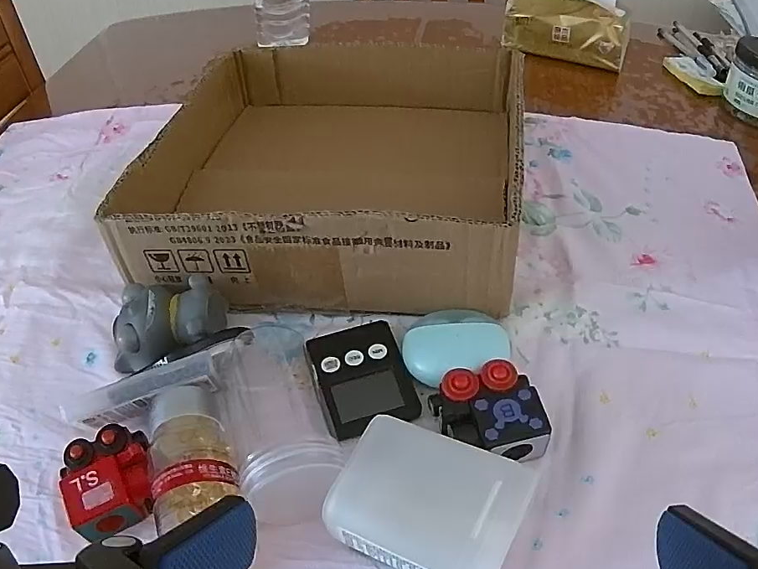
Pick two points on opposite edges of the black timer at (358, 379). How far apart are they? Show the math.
True size ≈ 4.8 cm
Opposite edges: (319, 392), (403, 366)
Size in the image = √((403 − 319)² + (392 − 366)²) = 88 px
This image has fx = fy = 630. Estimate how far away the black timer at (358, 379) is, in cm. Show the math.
Depth = focal length × true size ÷ size in the image = 630 × 4.8 ÷ 88 = 34.4 cm
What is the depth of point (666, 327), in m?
0.380
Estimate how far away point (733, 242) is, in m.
0.434
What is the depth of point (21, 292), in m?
0.375
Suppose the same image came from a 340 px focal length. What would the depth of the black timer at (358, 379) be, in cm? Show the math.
Depth = focal length × true size ÷ size in the image = 340 × 4.8 ÷ 88 = 18.5 cm
